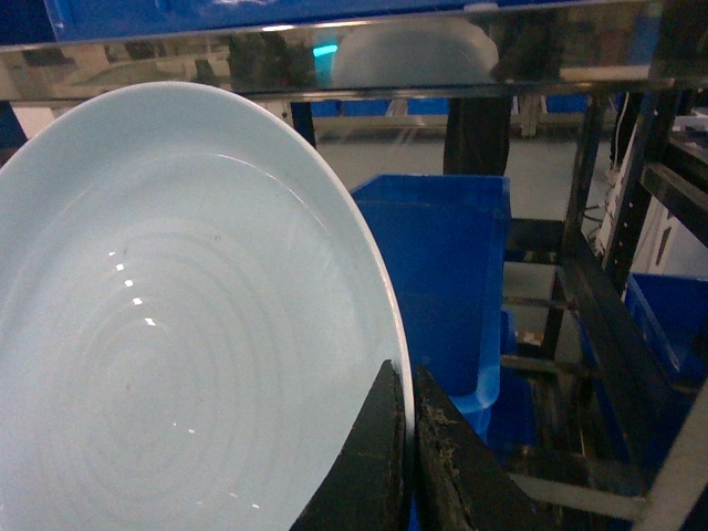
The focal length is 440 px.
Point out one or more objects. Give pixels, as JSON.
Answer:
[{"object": "blue tray", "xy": [437, 254]}]

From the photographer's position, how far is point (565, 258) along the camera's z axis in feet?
3.111

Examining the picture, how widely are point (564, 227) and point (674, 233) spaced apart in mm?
663

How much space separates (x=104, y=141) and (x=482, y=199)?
103.2cm

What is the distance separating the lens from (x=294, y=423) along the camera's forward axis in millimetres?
113

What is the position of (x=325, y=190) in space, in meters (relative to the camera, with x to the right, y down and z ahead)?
(-0.008, -0.020, 0.102)

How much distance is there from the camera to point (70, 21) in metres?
0.352

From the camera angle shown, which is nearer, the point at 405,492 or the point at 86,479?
the point at 405,492

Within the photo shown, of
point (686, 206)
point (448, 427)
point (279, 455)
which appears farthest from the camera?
point (686, 206)

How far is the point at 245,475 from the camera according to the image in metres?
0.115

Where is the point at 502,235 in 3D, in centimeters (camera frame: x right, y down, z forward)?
(19.1, -5.6, 59.2)

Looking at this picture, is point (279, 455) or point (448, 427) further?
point (279, 455)

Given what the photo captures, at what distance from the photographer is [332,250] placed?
0.363 ft

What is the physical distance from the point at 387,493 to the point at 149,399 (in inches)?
3.67

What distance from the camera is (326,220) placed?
0.359 ft

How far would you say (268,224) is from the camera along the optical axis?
0.122 metres

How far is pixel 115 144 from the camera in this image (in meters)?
0.136

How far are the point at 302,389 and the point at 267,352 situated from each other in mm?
14
